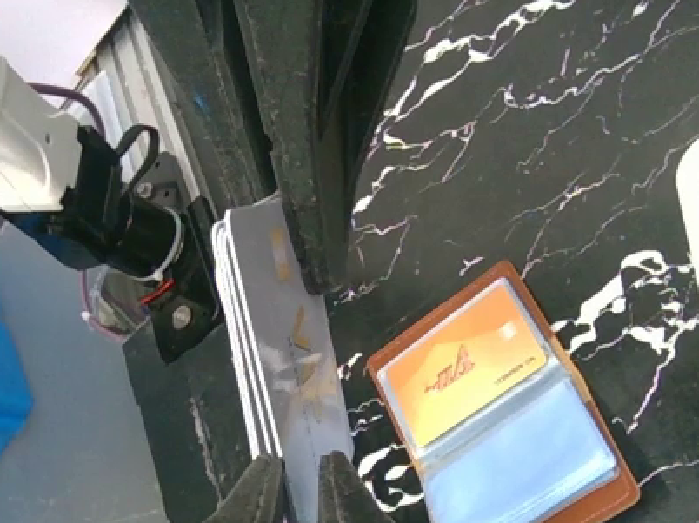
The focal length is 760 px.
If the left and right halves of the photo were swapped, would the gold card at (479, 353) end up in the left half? yes
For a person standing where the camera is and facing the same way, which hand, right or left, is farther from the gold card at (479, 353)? left
